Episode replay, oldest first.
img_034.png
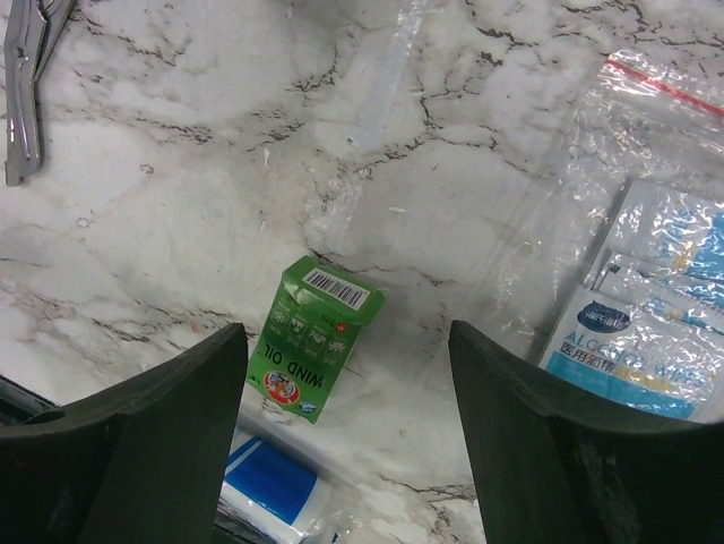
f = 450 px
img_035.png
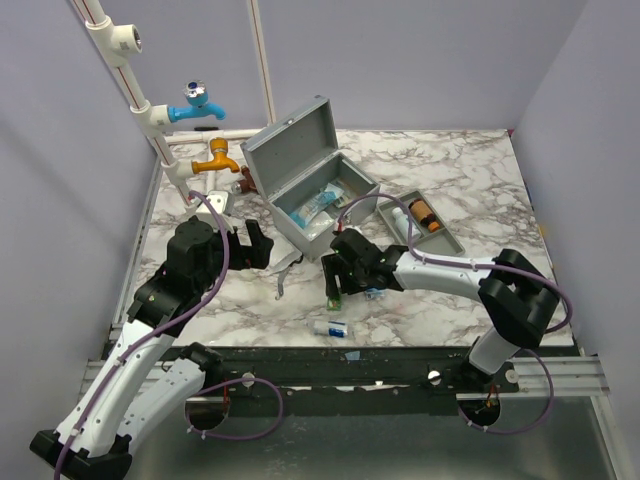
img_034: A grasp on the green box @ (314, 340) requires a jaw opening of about 3 centimetres.
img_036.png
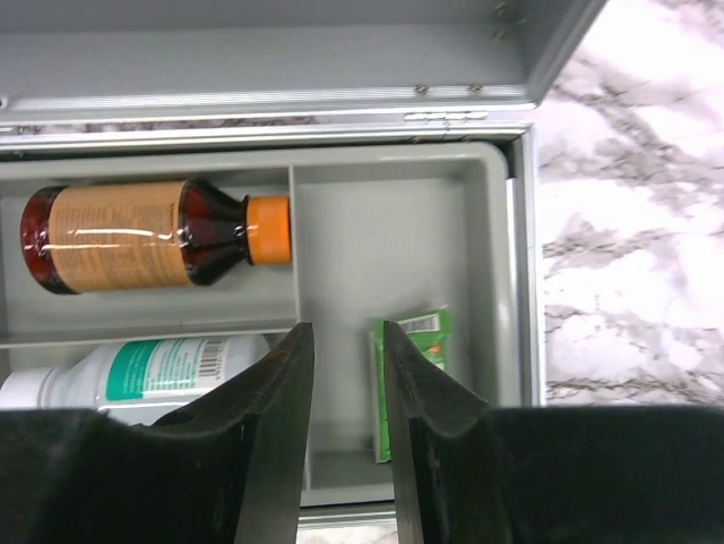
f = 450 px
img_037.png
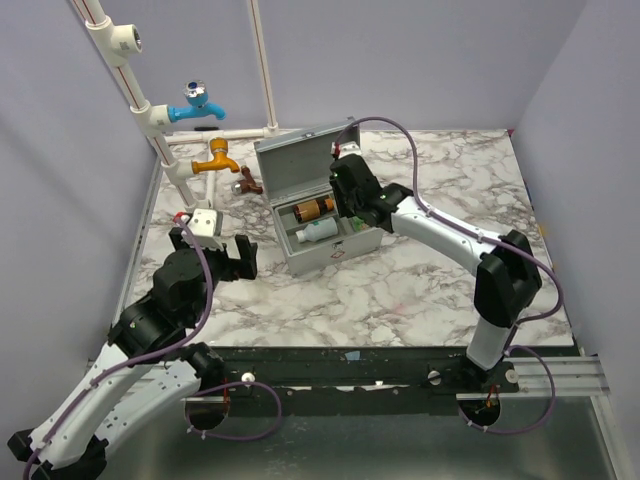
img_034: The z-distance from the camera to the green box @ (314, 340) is 15 centimetres.
